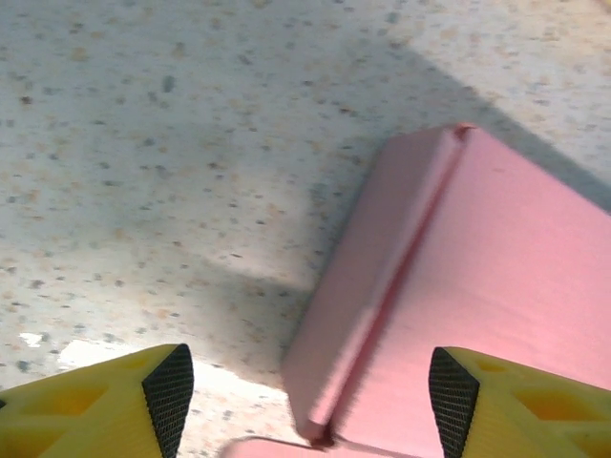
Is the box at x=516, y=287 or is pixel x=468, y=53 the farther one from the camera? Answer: Pixel x=468, y=53 is the more distant one.
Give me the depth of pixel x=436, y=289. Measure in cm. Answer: It's roughly 11.3 cm from the lens.
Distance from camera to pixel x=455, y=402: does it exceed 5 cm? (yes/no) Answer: yes
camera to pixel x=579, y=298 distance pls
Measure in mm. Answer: Approximately 133 mm.
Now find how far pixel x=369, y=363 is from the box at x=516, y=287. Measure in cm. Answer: That's roughly 5.6 cm.
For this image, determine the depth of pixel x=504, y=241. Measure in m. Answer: 0.118 m or so.
